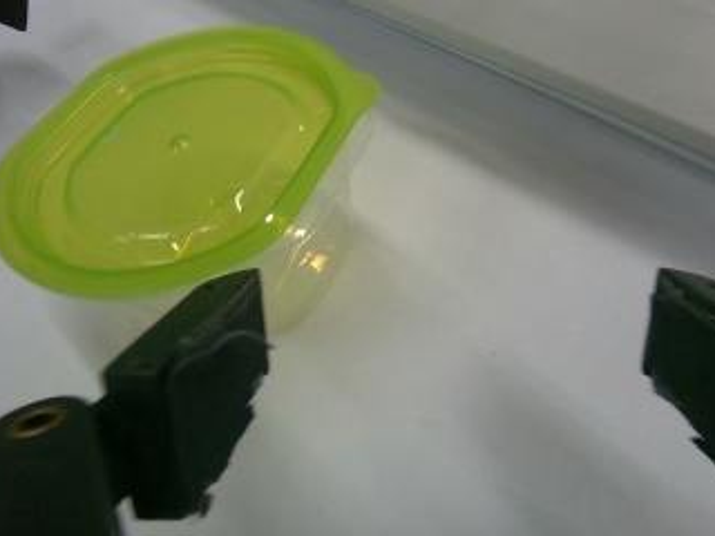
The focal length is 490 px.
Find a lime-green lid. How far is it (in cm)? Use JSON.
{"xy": [153, 184], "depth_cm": 13.8}
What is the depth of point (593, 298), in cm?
16.1
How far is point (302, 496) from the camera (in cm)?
14.0
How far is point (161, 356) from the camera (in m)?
0.064
